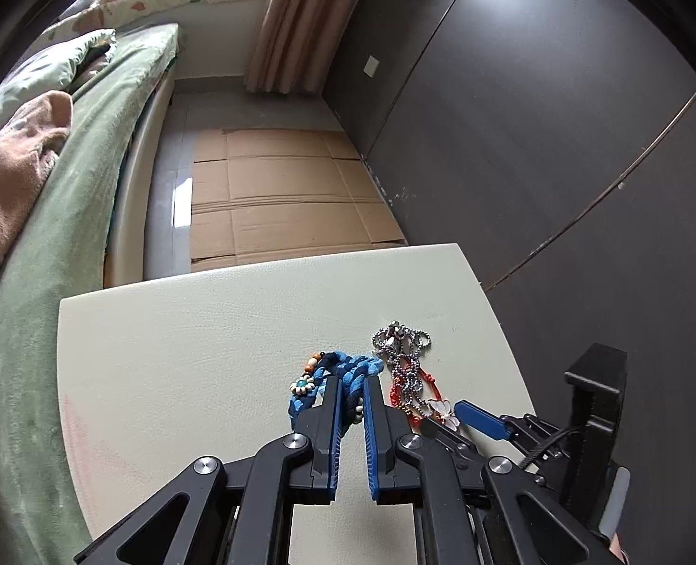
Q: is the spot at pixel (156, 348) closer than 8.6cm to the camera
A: No
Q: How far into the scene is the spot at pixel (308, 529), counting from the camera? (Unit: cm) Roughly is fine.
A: 15cm
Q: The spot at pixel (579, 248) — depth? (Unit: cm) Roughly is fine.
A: 46cm
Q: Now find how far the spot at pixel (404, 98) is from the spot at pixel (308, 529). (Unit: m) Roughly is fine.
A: 1.12m
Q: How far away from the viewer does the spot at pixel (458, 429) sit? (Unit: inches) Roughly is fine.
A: 9in
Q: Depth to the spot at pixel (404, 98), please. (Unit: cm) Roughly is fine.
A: 86cm
